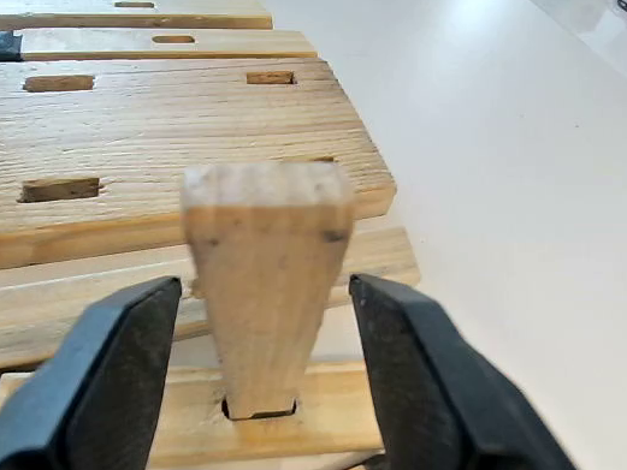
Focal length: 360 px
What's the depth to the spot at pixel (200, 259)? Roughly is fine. 0.07m, roughly.
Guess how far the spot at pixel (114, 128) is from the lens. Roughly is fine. Its depth is about 0.19m.
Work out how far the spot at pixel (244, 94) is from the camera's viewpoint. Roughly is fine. Roughly 0.24m.
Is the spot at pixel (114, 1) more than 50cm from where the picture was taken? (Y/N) N
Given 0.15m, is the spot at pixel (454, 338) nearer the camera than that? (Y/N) Y
